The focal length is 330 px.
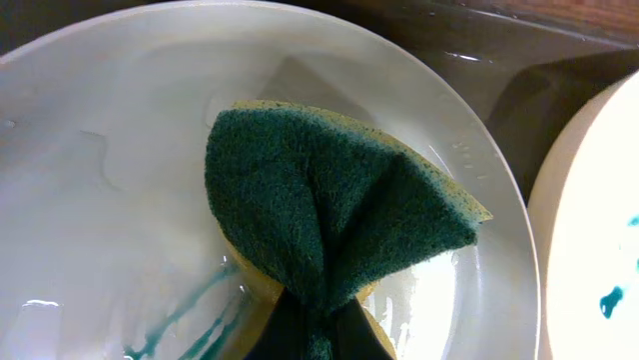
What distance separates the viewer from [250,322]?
106 mm

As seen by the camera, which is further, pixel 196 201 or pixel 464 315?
pixel 464 315

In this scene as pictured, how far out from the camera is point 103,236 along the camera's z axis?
0.093 meters

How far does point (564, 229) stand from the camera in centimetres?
14.5

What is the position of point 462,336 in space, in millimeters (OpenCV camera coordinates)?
(58, 63, 130)

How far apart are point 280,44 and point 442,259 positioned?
0.330ft

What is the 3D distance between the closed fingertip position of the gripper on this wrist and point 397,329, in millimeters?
48

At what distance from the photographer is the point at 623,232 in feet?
0.529

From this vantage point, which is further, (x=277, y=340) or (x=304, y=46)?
(x=304, y=46)

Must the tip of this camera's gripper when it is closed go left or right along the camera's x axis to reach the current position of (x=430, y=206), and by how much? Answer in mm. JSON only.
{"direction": "right", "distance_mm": 26}

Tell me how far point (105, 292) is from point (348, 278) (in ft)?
0.235

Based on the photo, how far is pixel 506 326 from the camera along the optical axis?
0.129m

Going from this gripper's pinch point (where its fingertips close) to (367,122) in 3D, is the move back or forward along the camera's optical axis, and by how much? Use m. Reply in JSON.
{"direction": "forward", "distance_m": 0.024}

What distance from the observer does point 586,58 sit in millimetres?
150

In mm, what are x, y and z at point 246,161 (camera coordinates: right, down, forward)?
(-17, -4, 75)

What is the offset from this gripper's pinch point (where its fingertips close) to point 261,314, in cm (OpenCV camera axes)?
(-1.8, 1.0, 1.1)

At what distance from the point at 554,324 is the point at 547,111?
0.093 meters

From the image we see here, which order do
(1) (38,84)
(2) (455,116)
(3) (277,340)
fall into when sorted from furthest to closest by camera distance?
(2) (455,116) → (1) (38,84) → (3) (277,340)

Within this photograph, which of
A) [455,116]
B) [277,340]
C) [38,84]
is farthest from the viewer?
[455,116]

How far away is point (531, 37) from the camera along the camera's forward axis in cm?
13.9

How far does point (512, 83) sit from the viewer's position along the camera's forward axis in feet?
0.459

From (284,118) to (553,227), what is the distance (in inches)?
4.90

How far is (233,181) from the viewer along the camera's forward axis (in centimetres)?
7.7

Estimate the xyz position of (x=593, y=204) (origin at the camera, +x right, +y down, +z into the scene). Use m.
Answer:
(0.131, 0.011, 0.153)

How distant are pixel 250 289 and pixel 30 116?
7.9 centimetres

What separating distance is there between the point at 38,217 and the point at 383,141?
9.5 cm

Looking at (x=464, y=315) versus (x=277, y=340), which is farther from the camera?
(x=464, y=315)
